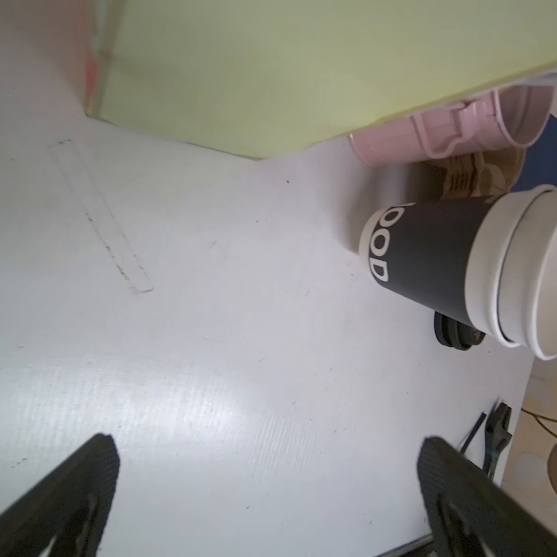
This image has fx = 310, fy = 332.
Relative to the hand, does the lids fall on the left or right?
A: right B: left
A
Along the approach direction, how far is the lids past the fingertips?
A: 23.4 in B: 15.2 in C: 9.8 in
C
